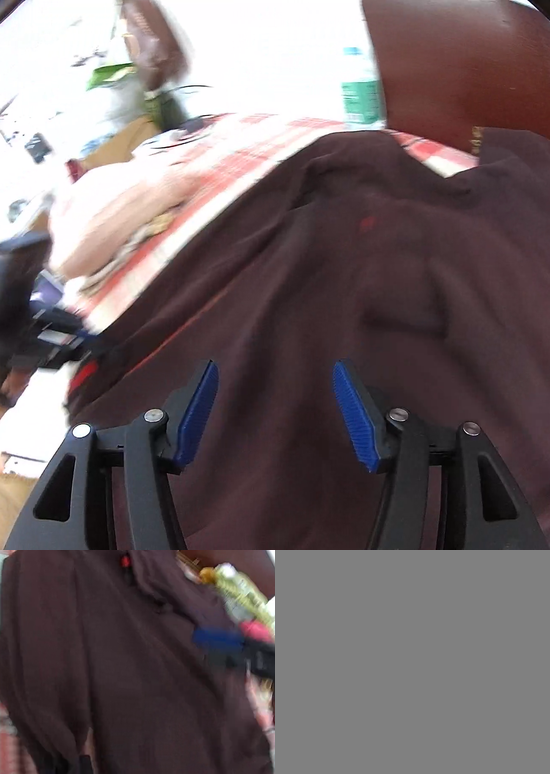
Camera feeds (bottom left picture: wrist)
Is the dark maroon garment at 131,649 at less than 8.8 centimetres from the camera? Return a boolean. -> false
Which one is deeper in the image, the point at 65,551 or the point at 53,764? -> point at 65,551
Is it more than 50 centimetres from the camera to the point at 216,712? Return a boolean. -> false
